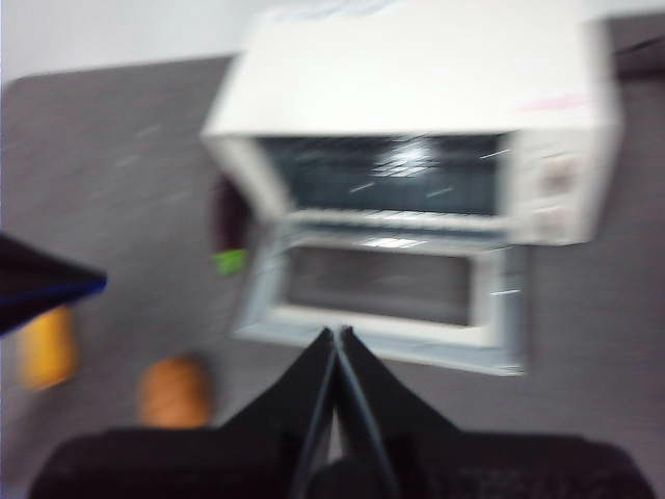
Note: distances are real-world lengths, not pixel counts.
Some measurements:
How far apart, point to point, are the spot at pixel <570, 230> and the spot at pixel <107, 426>? Roughly is fine.
~553 mm.

Range to the spot at pixel <530, 280>? Roughly is fine.
~525 mm.

How far into the scene is the spot at pixel <181, 274>, counting from the camera? Roughly is fine.
~632 mm.

From the camera, how far is the spot at pixel <107, 426>? Roughly is fine.
~541 mm.

What's the depth to the spot at pixel <14, 464>? Roughly is fine.
~540 mm.

How distant is the spot at pixel <530, 280> from the spot at pixel <14, 464>? Roughly is fine.
~629 mm.

ok so the spot at pixel <570, 230> and the spot at pixel <9, 151>, which one is further away from the camera in this shot
The spot at pixel <9, 151>.

What's the depth of the spot at pixel <550, 79> in this frame? Roughly is fine.
~402 mm.

